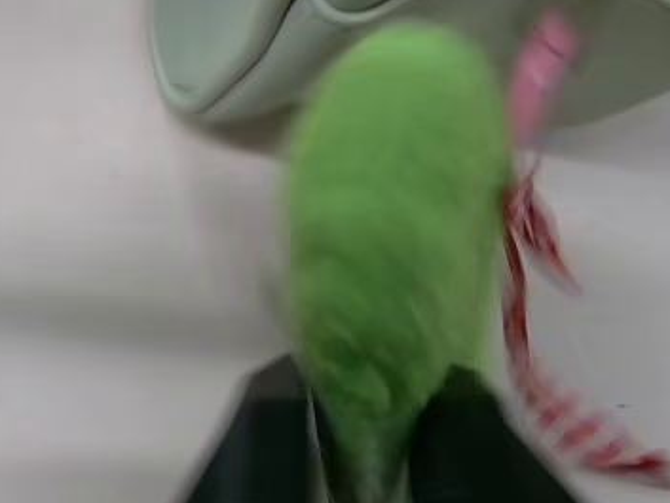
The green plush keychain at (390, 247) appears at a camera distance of three inches.
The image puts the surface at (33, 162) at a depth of six inches.
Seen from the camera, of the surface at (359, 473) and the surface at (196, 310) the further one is the surface at (196, 310).
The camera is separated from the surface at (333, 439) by three inches.
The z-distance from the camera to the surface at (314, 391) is three inches.
